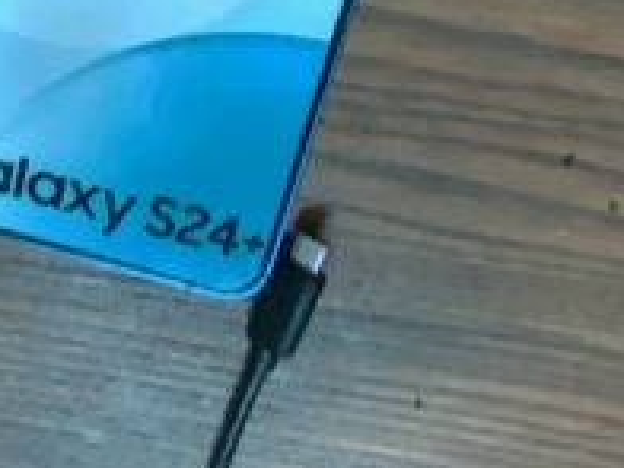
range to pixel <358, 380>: 0.233 metres
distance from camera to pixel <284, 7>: 0.192 metres
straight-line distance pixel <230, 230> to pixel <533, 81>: 0.067 metres
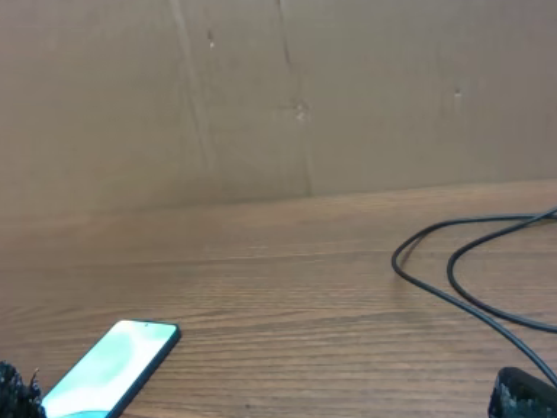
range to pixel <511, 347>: 0.335 metres
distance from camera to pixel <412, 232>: 0.507 metres
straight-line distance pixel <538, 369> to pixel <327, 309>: 0.167 metres
